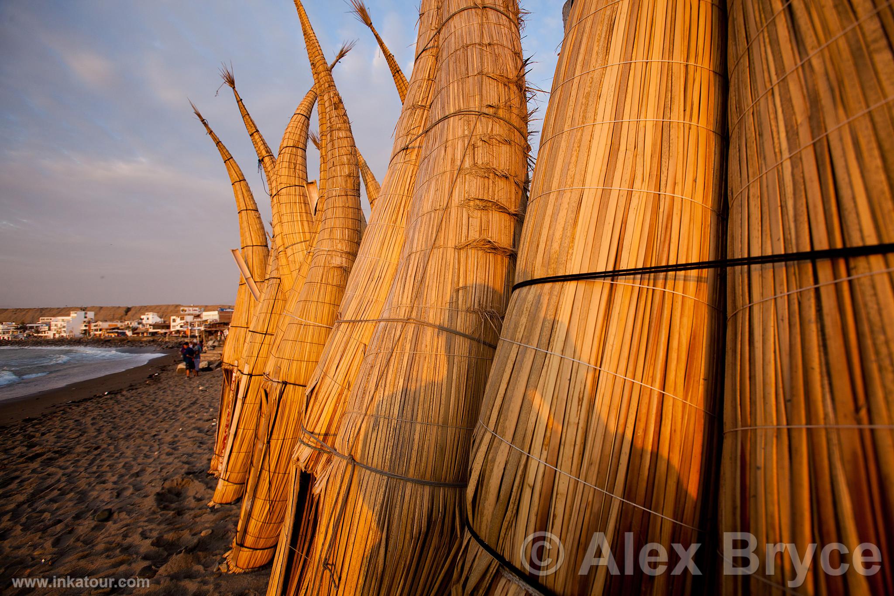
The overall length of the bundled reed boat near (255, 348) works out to 3.55 metres.
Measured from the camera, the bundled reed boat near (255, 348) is 3.63 metres away.
